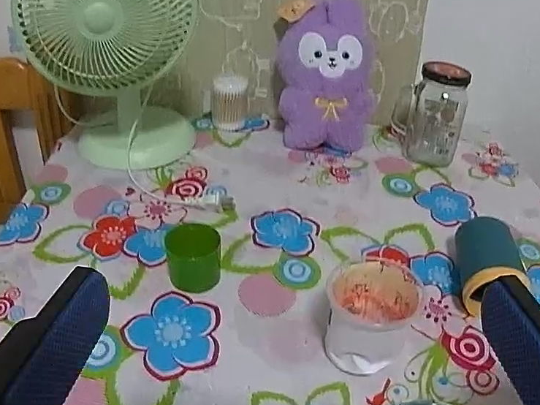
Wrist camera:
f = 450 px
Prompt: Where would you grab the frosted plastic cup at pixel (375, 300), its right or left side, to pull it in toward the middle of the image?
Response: Left

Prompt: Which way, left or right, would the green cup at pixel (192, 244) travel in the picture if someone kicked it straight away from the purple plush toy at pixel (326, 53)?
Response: Left

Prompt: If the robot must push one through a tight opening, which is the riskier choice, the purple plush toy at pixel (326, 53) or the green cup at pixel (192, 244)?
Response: The purple plush toy

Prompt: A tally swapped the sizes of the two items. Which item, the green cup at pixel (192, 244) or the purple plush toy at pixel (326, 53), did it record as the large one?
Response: The green cup

